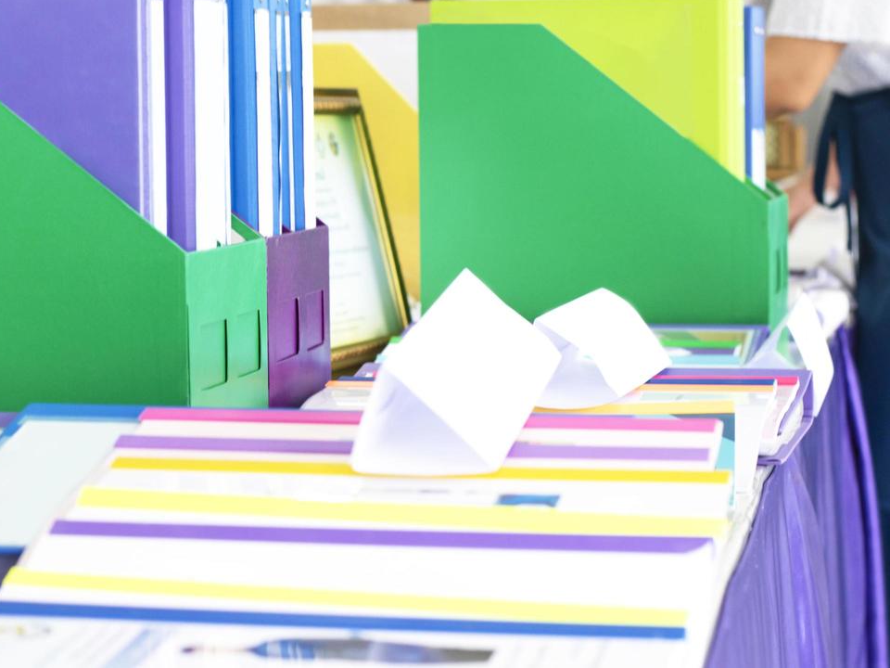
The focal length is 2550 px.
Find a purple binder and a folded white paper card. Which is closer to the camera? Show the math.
Purple binder: pixel (177, 51), depth ≈ 166.9 cm
Folded white paper card: pixel (454, 388), depth ≈ 145.8 cm
Compare the depths: 145.8 < 166.9
Answer: folded white paper card
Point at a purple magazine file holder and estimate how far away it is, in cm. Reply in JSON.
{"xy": [298, 314], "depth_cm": 184.6}
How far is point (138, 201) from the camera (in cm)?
166.2
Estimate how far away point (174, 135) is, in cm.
167.6
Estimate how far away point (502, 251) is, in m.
2.254
